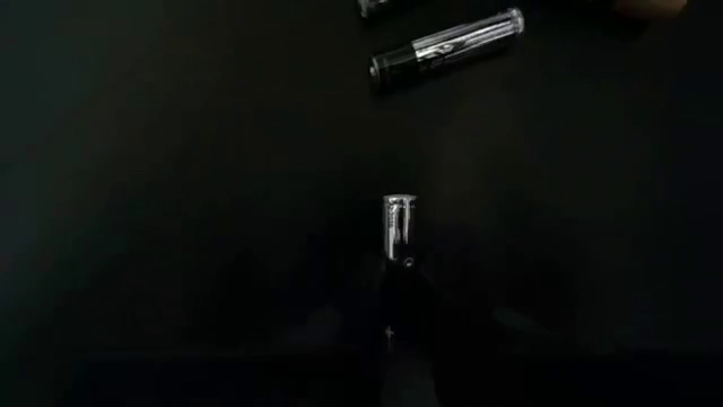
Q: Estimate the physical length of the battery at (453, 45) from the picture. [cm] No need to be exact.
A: 4 centimetres
